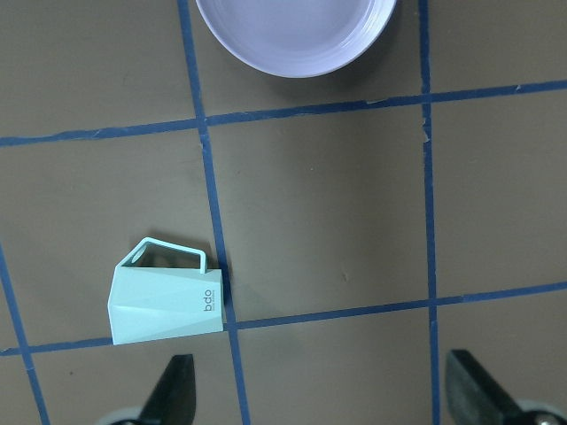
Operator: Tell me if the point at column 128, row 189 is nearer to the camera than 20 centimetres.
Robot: no
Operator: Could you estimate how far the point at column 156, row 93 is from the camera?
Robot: 42.5 centimetres
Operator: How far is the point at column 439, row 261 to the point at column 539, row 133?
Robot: 18.0 centimetres
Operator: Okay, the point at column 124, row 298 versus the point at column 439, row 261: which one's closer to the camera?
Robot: the point at column 124, row 298
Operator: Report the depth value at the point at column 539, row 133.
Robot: 45.7 centimetres
